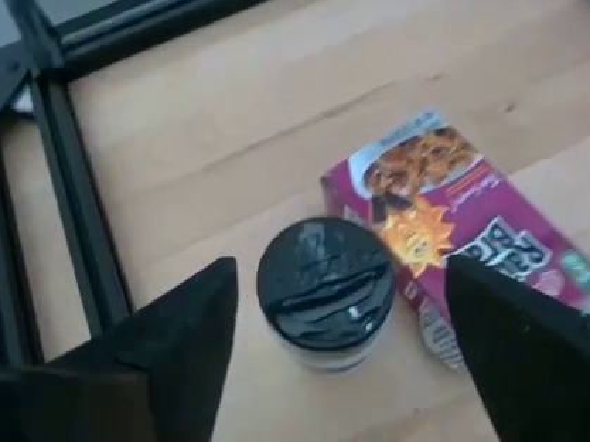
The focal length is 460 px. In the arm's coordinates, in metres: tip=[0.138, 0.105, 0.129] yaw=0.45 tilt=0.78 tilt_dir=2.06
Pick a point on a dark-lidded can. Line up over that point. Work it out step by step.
Dark-lidded can: at (323, 292)
Where the gripper would land: (333, 310)
Gap right in the picture ≈ -0.003 m
Gap up in the picture ≈ 0.006 m
Picture right, in the arm's axes = (cos(yaw), sin(yaw)) = (cos(0.45), sin(0.45)) = (0.900, 0.435)
Picture up, in the arm's axes = (-sin(yaw), cos(yaw)) = (-0.435, 0.900)
Move = gap right × picture right + gap up × picture up = -0.003 × (0.900, 0.435) + 0.006 × (-0.435, 0.900) = (-0.005, 0.004) m
New position = tip + move = (0.138, 0.105) + (-0.005, 0.004) = (0.133, 0.109) m
Length of the move = √((-0.005)² + 0.004²) = 0.006 m
Lined up to begin with (within 0.02 m)? 0.006 < 0.02, so yes
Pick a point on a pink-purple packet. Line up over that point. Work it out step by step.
Pink-purple packet: at (461, 238)
Where the gripper would land: (333, 310)
Gap right in the picture ≈ 0.064 m
Gap up in the picture ≈ 0.042 m
Picture right, in the arm's axes = (cos(yaw), sin(yaw)) = (cos(0.45), sin(0.45)) = (0.900, 0.435)
Picture up, in the arm's axes = (-sin(yaw), cos(yaw)) = (-0.435, 0.900)
Move = gap right × picture right + gap up × picture up = 0.064 × (0.900, 0.435) + 0.042 × (-0.435, 0.900) = (0.039, 0.066) m
New position = tip + move = (0.138, 0.105) + (0.039, 0.066) = (0.177, 0.171) m
Length of the move = √(0.039² + 0.066²) = 0.077 m
Lined up to begin with (within 0.02 m)? 0.077 ≥ 0.02, so no
